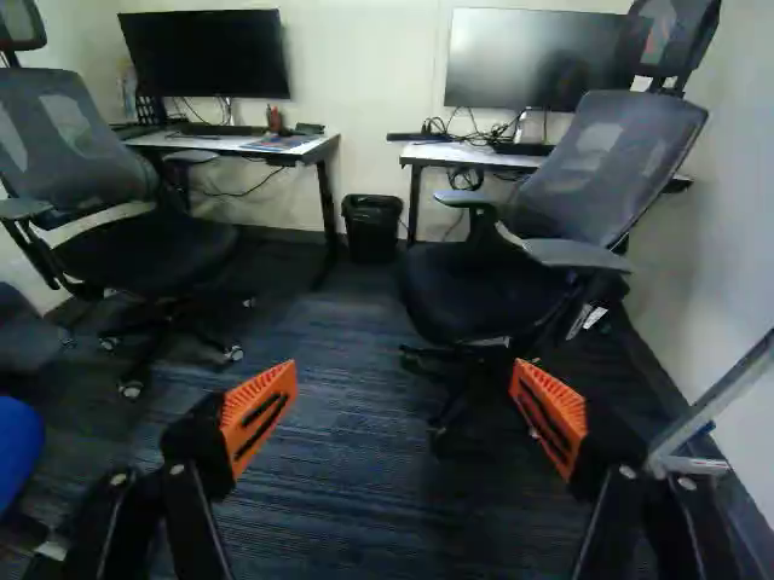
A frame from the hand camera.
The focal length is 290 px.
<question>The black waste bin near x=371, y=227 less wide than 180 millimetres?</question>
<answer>no</answer>
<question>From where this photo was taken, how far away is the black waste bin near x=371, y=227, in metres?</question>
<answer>Close to 1.838 metres.</answer>
